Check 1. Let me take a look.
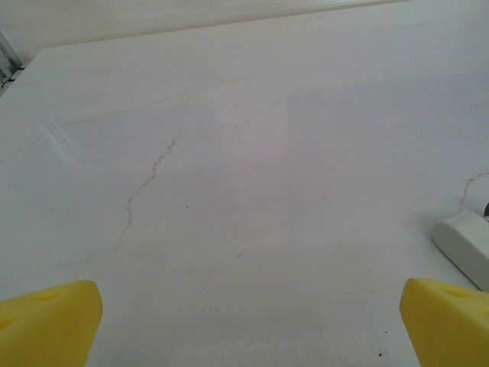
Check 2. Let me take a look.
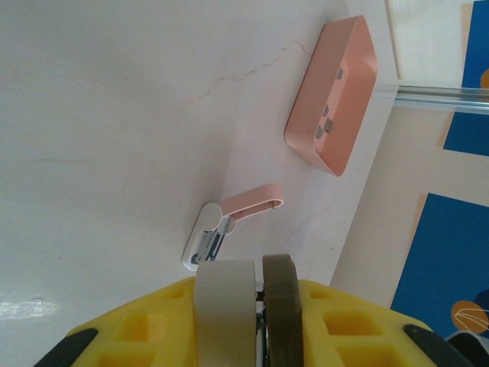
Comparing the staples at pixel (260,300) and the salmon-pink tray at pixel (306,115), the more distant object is the salmon-pink tray.
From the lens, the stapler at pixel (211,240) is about 275 mm away.
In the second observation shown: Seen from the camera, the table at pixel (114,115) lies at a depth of 194 mm.
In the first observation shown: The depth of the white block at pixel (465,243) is 142 mm.
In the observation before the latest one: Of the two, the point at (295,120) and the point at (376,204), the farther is the point at (295,120).
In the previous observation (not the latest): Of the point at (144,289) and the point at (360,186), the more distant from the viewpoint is the point at (360,186).
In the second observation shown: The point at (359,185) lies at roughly 670 mm from the camera.
